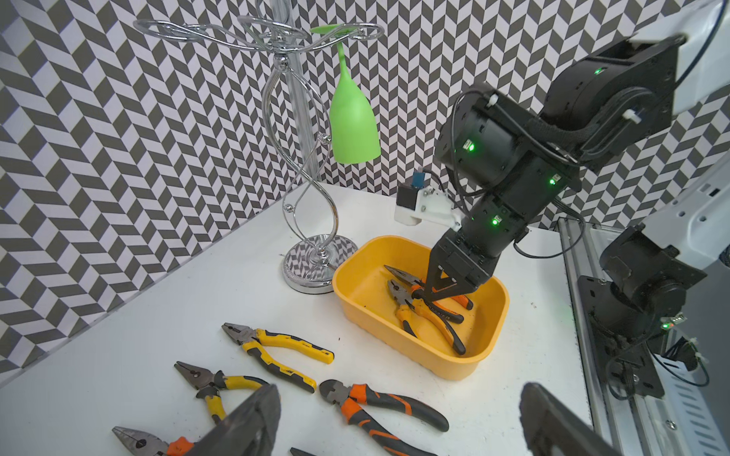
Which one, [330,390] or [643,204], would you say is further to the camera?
[643,204]

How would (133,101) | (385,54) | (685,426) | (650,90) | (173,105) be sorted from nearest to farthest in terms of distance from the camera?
(650,90) → (685,426) → (133,101) → (173,105) → (385,54)

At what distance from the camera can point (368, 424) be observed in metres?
0.273

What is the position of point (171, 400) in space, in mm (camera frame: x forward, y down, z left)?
(328, 201, 239)

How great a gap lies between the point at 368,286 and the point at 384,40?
521mm

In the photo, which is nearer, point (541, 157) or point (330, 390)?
point (541, 157)

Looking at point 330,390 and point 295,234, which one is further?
point 295,234

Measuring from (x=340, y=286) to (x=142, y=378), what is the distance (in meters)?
0.280

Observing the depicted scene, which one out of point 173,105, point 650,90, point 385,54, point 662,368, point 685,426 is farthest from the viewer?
point 385,54

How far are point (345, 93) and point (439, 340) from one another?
1.227 ft

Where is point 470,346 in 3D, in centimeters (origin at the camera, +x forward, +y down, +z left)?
(34.5, 15.8, -15.1)

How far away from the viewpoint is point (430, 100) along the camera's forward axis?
61.8cm

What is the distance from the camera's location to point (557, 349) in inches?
13.11

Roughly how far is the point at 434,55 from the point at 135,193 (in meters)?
0.632

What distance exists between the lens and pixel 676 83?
0.546 ft

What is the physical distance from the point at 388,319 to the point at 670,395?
0.363m

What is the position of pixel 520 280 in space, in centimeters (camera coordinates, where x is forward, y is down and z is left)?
(43.5, 8.8, -28.2)

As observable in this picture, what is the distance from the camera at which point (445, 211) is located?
0.969ft

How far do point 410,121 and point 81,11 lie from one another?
565 mm

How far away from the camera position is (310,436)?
280 mm

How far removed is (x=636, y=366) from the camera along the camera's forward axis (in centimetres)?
28.8

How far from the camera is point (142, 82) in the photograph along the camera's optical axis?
0.466 metres

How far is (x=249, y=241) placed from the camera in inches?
23.01
